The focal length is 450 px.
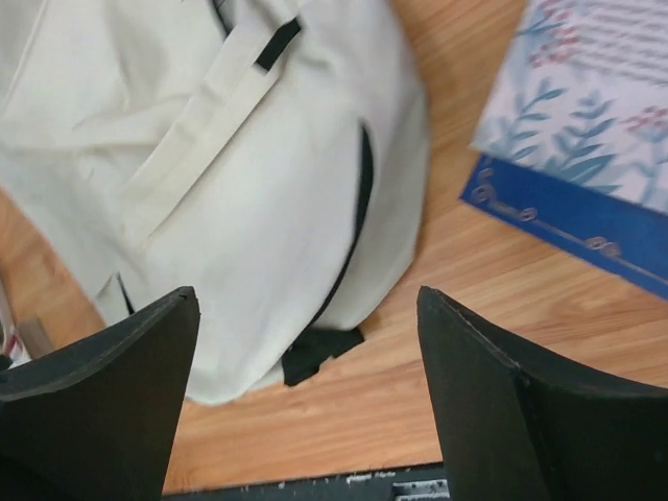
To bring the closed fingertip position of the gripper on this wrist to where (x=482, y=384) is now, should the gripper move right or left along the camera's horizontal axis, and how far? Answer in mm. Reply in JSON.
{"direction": "right", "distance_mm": 46}

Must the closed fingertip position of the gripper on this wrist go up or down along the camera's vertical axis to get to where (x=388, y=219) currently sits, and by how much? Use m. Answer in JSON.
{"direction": "up", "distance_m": 0.036}

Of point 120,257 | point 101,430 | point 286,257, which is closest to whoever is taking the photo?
point 101,430

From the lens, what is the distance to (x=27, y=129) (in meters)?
0.373

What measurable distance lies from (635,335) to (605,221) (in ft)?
0.228

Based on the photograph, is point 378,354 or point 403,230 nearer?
point 403,230

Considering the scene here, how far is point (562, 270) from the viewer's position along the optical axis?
25.2 cm

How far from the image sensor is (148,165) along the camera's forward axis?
327 mm

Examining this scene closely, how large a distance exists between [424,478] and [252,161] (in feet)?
0.824

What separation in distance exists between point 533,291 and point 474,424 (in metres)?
0.181

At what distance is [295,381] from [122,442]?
232 mm

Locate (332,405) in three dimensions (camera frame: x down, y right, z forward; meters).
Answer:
(0.117, -0.002, 0.337)

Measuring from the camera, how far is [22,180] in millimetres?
404

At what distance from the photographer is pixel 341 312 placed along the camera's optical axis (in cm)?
28.6

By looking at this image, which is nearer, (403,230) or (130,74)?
(403,230)

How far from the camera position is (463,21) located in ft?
0.842

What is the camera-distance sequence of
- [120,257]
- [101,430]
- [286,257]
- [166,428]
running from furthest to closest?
1. [120,257]
2. [286,257]
3. [166,428]
4. [101,430]

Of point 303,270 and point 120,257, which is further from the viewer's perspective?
point 120,257

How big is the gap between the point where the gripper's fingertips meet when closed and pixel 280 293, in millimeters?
126

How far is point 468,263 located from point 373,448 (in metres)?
0.154

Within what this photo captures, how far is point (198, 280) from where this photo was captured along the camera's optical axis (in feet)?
1.191

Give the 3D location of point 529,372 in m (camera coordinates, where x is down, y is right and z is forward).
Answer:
(0.022, 0.035, 0.082)

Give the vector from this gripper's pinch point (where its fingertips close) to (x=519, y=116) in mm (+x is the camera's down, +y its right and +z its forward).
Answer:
(-78, 98, 58)

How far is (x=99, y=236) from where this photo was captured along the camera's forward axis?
0.412 meters

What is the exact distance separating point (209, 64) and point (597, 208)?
26.4cm

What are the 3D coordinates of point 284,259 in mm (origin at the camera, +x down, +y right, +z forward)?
(6, -35, 311)

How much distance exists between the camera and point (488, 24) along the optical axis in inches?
9.87
